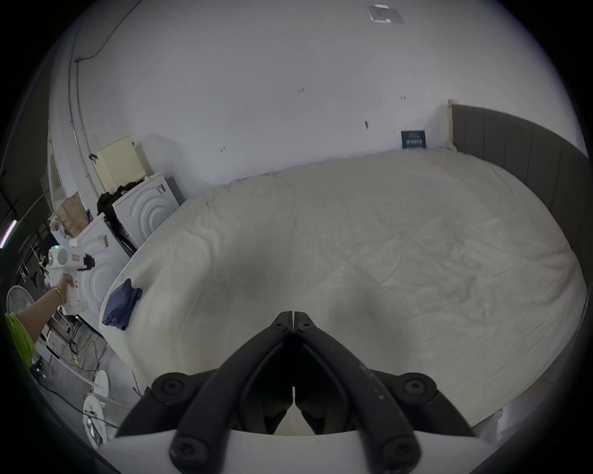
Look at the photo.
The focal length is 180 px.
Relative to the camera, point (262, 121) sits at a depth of 37.9 inches.
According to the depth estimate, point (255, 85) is 31.7 inches from the camera.
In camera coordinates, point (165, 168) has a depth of 49.9 inches.
